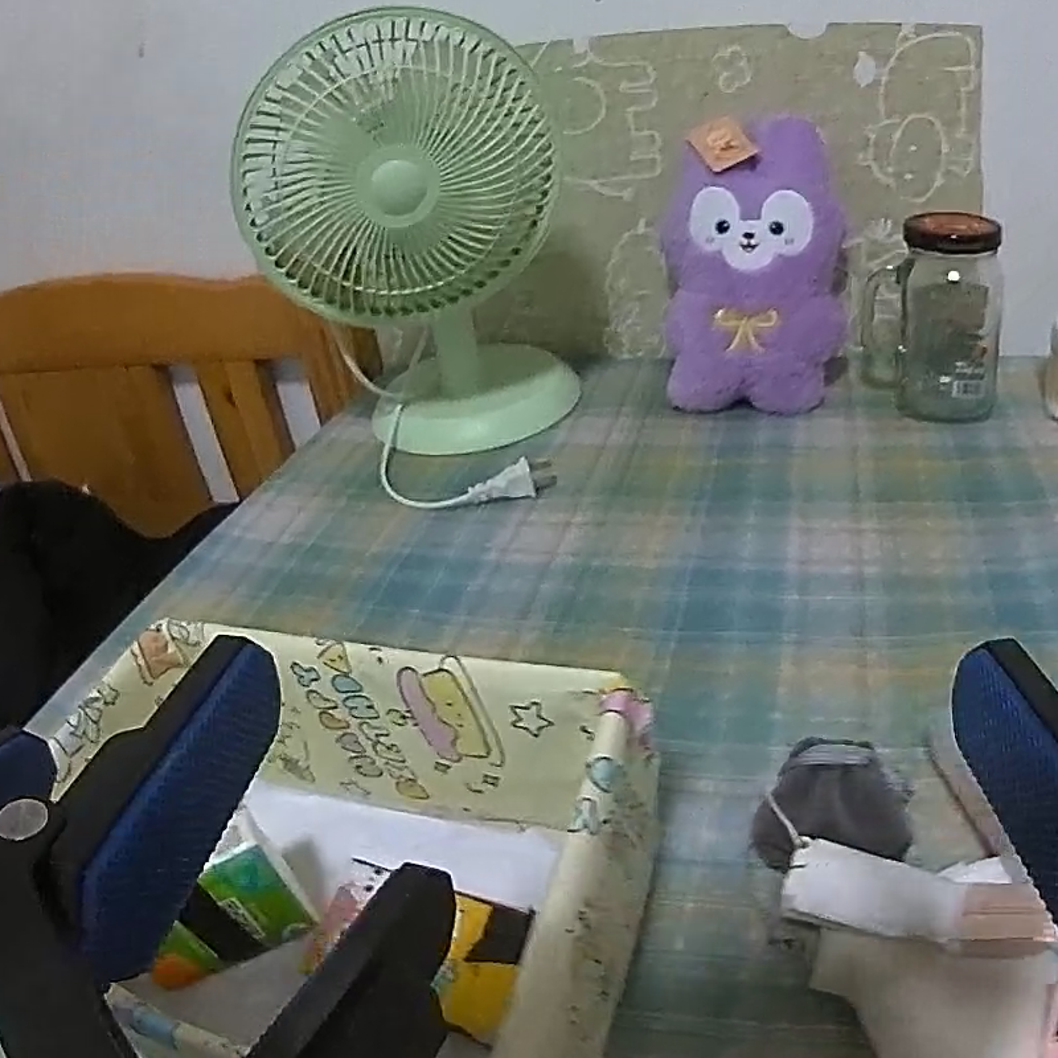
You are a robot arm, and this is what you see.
In the picture, is moving to the purple plush from the centre a move towards or away from the right edge? Answer in JSON.
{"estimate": "towards"}
A hand reaching in from which edge of the photo is more likely to knock the purple plush, right or left? Answer in JSON.
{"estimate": "right"}
